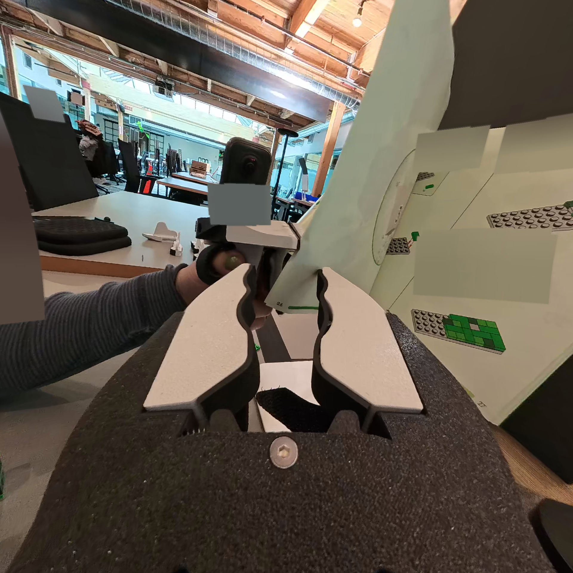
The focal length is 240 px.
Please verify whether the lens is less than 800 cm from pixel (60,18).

yes

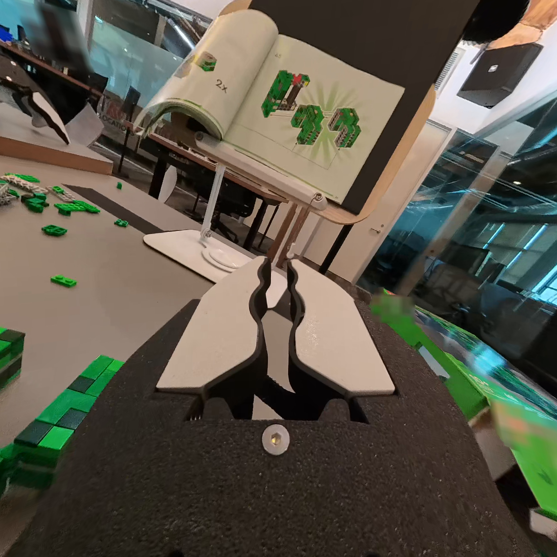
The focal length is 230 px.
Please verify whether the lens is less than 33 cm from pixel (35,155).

no

